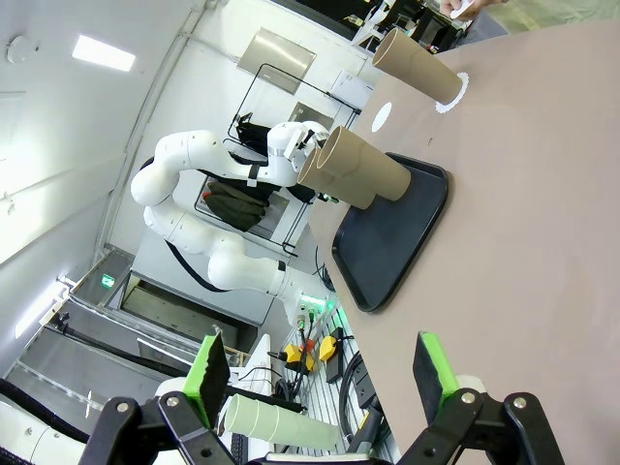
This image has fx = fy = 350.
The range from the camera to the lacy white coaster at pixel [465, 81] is 0.56 m.
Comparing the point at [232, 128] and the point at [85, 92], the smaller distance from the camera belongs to the point at [85, 92].
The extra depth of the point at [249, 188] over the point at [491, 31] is 2.07 m.
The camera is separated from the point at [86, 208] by 3.41 m.
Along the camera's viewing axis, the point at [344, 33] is 3.83 m out.
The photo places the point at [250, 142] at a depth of 4.01 m.
